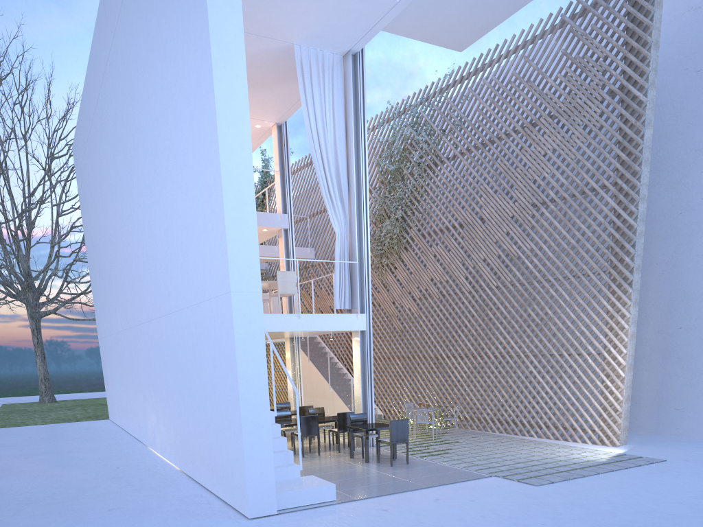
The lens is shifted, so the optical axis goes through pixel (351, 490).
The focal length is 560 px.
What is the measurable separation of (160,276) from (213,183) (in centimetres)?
179

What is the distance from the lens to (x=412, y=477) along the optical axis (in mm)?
4619

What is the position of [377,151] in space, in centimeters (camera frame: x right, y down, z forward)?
(37, -470, 784)

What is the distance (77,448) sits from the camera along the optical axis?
6.89 metres

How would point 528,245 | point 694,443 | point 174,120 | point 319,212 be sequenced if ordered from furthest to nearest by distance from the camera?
point 319,212, point 528,245, point 694,443, point 174,120

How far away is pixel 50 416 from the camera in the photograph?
11007 millimetres

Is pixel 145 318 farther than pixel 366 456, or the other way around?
pixel 145 318

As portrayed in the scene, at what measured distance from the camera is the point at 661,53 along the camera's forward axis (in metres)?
5.69

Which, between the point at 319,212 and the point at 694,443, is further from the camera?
the point at 319,212

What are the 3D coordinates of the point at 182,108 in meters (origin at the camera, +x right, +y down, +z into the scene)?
(-1.07, -2.42, 3.58)

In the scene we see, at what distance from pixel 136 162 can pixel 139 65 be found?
781 mm

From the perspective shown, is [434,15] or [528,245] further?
[528,245]

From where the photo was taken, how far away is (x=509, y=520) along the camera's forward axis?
341 centimetres

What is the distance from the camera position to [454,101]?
21.8 ft

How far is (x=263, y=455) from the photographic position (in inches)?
141

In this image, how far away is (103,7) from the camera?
5.29 meters

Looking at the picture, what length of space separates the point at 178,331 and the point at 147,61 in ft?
6.30

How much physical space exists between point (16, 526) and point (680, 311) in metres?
6.39

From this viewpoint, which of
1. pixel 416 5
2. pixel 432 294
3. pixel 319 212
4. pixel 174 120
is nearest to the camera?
pixel 174 120

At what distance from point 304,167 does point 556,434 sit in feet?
21.1

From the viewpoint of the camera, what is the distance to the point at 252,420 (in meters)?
3.50

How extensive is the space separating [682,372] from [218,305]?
4969 millimetres

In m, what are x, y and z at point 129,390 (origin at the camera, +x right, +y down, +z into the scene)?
(-2.92, -1.32, 7.42)
